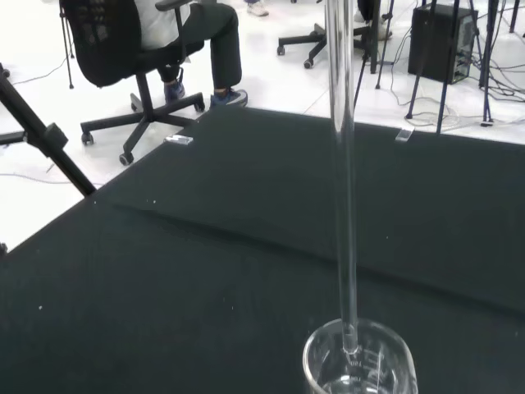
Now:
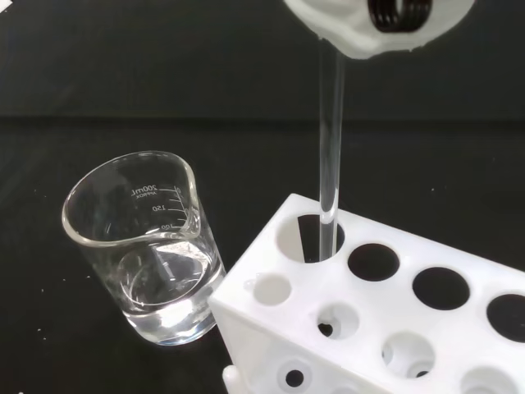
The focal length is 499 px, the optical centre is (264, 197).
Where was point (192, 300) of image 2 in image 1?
out of view
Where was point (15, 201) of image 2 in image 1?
[208, 305]
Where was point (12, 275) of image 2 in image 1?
[206, 376]
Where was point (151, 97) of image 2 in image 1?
[324, 235]
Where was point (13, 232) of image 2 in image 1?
[207, 335]
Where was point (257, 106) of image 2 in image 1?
[422, 268]
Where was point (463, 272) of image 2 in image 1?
out of view
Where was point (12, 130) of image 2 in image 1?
[206, 238]
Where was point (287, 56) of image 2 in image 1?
[450, 225]
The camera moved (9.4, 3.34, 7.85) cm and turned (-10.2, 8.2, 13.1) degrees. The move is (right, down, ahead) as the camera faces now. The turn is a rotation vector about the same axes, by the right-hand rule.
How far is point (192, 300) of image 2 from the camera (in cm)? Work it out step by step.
In image 1: out of view, so can't triangulate
Depth by eye: about 27.4 cm
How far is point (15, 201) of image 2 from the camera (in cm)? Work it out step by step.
In image 1: (208, 305)
Lens distortion: small
With the camera's turn undone = (208, 305) rotated by (10.2, -8.2, -13.1) degrees = (153, 235)
Shift in x = 153 - 15 = 138 px
Pixels from centre = 153 - 264 = -111 px
Depth = (focal length * move right - pixels from centre * move ahead) / shift = (499 * 9.4 - (-111) * 7.85) / 138 = (4690.6 - (-871.35)) / 138 = 5561.95 / 138 = 40.3 cm
